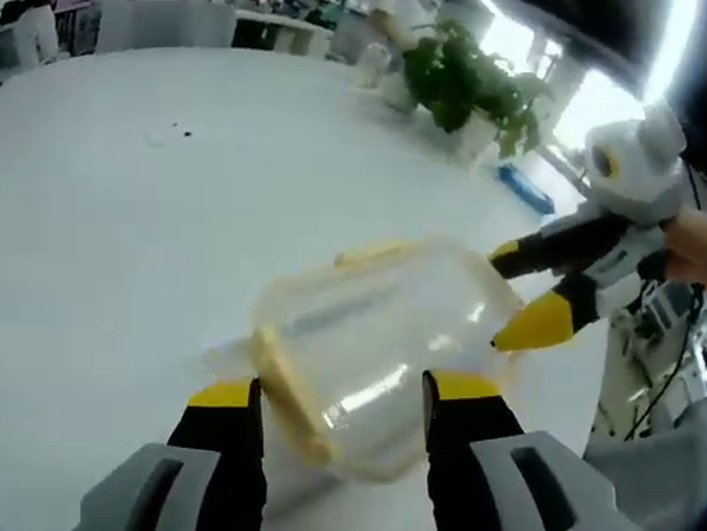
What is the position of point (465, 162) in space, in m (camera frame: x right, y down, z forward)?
(0.249, -0.222, 0.590)

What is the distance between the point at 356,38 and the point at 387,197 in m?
1.892

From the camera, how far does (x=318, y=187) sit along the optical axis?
1.064 ft

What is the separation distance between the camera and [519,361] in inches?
10.48

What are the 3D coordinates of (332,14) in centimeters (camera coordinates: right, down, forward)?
(-25.5, -331.0, 285.0)

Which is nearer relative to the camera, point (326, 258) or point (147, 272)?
point (147, 272)

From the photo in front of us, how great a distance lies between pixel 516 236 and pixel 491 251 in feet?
0.403

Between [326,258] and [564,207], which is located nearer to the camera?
[326,258]

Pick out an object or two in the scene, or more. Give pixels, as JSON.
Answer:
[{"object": "broad white table", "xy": [71, 228]}, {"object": "clear plastic container", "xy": [369, 345]}]

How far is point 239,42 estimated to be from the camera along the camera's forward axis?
247.6 centimetres

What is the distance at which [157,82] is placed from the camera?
36.9 cm

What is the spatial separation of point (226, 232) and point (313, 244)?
3.11 inches

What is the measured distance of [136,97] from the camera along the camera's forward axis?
317 mm

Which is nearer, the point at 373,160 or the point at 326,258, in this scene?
the point at 326,258

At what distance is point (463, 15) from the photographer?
11.313ft

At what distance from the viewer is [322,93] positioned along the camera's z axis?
22.57 inches

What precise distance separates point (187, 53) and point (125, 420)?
82.2 centimetres

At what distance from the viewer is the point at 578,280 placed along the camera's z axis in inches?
5.24
